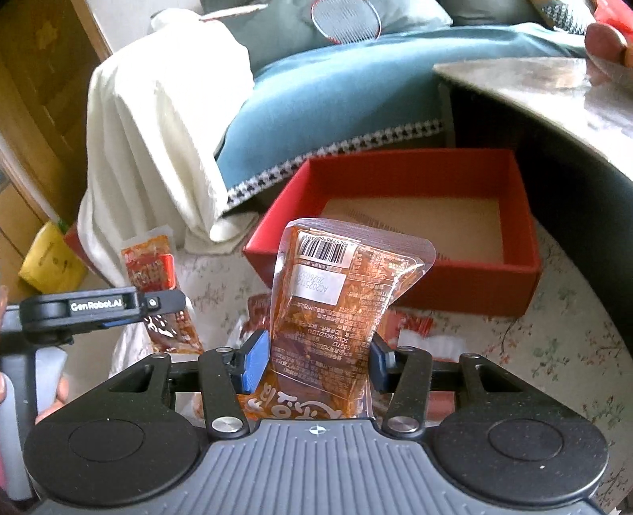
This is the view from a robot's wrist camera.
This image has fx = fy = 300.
Is it more than 0.2 m from the camera to the spot at pixel [242, 142]? (yes/no)
yes
Is it more than 0.09 m from the camera to the spot at pixel [358, 372]? (yes/no)
yes
Is it more than 0.3 m from the camera to the spot at pixel [121, 230]? (yes/no)
yes
Is it more than 1.4 m from the camera to the spot at pixel [234, 38]? (yes/no)
no
Is it more than 0.06 m from the camera to the spot at pixel [275, 324]? (yes/no)
yes
Is it more than 0.1 m from the camera to the spot at pixel [430, 304]? (yes/no)
yes
